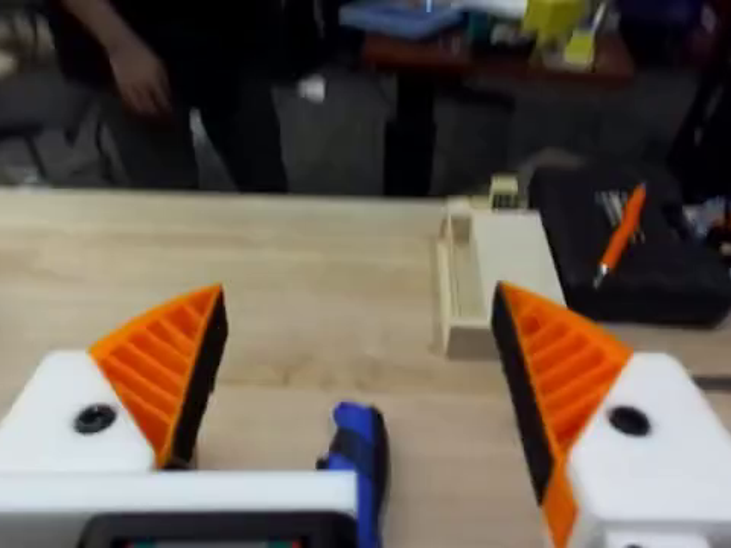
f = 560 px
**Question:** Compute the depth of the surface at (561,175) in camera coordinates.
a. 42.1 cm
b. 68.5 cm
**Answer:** b

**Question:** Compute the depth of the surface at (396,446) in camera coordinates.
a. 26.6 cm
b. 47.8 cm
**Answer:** b

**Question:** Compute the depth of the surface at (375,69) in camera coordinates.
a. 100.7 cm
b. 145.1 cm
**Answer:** b

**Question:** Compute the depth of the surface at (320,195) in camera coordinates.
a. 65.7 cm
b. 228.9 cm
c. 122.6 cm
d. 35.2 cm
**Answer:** b

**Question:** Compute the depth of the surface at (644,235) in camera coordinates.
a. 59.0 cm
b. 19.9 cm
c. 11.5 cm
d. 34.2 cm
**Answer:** a

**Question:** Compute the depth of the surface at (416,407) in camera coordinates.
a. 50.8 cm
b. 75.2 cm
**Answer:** a

